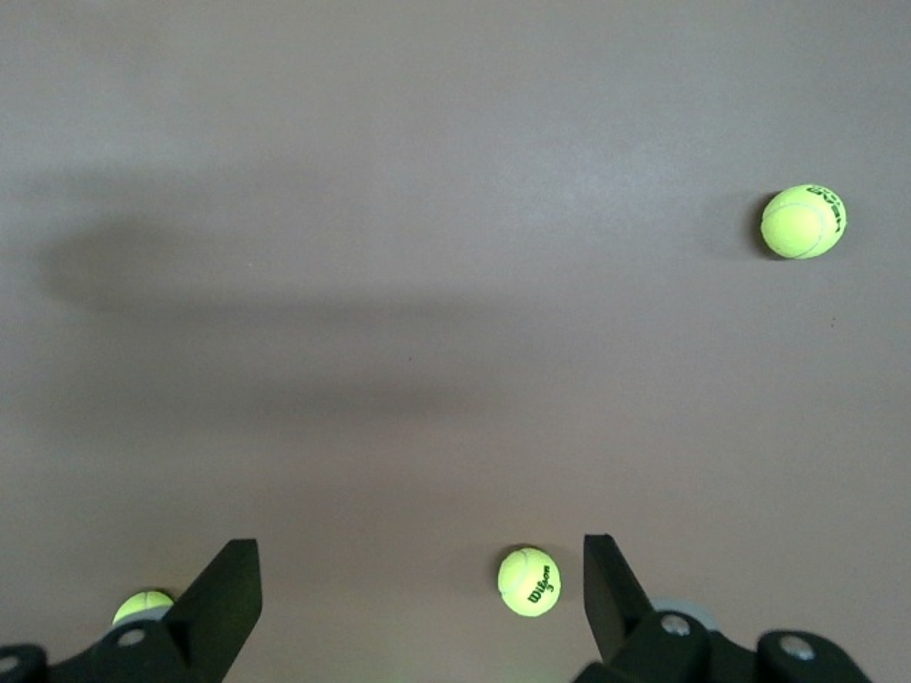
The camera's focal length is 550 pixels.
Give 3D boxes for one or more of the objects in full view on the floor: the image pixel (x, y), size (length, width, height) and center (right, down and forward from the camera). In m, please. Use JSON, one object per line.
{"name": "yellow tennis ball", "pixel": [802, 221], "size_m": [0.063, 0.059, 0.062], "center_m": [0.315, -0.111, 0.507]}
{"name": "yellow tennis ball", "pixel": [528, 578], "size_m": [0.061, 0.058, 0.061], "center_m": [0.082, 0.257, 0.605]}

